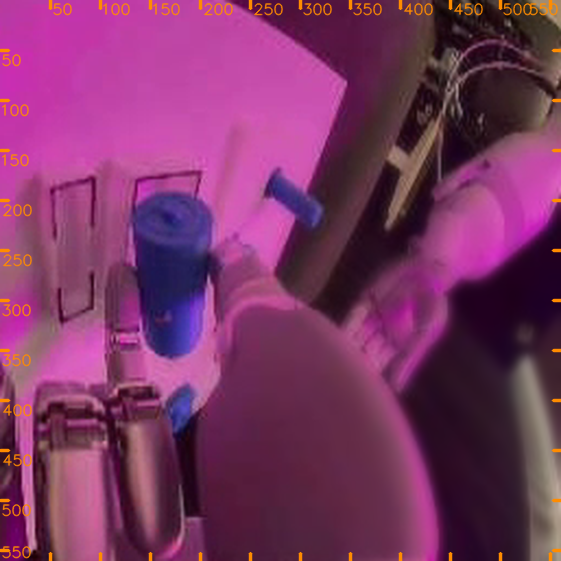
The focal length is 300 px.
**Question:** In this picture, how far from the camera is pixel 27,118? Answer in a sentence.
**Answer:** That's 7.1 cm.

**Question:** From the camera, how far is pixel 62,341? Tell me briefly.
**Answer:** About 12.5 cm from the camera.

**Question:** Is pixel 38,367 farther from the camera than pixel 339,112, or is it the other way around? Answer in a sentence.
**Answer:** That's pixel 339,112.

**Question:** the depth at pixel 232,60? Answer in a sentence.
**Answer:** I'd estimate 14.8 cm.

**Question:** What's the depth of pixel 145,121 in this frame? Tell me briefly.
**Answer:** About 11.8 cm.

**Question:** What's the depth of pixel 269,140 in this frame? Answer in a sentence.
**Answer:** I'd say 21.8 cm.

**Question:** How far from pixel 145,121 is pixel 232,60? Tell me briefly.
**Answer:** Looks like 5.9 cm.

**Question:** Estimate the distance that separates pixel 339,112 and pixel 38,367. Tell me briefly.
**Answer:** Straight line: 32.7 cm.

